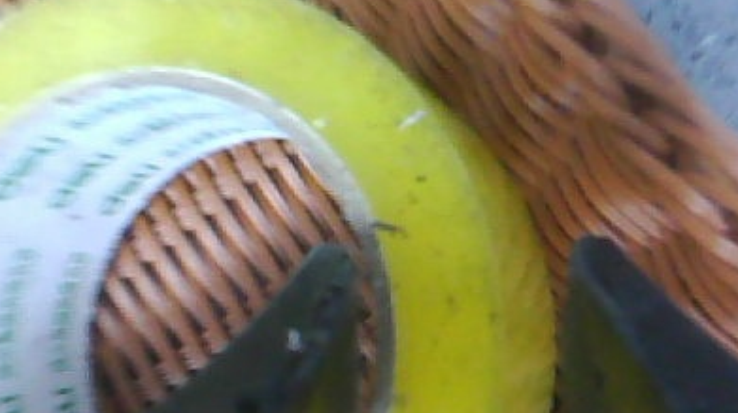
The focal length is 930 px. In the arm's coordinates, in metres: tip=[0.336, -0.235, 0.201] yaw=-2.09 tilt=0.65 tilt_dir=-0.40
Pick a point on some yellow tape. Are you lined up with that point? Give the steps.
Yellow tape: pixel (463, 253)
Where the gripper would land, going straight down: (452, 353)
Error right in the image ≈ 0.001 m
Error up in the image ≈ 0.012 m
Image right, in the arm's axes = (cos(yaw), sin(yaw)) = (cos(-2.09), sin(-2.09)) = (-0.496, -0.868)
Image up, in the arm's axes = (-sin(yaw), cos(yaw)) = (0.868, -0.496)
Move = error right × image right + error up × image up = 0.001 × (-0.496, -0.868) + 0.012 × (0.868, -0.496) = (0.010, -0.007) m
New position = tip + move = (0.336, -0.235) + (0.010, -0.007) = (0.346, -0.242) m
Length of the move = √(0.010² + (-0.007)²) = 0.012 m
Lined up (within 0.02 m)? 0.012 < 0.02, so yes
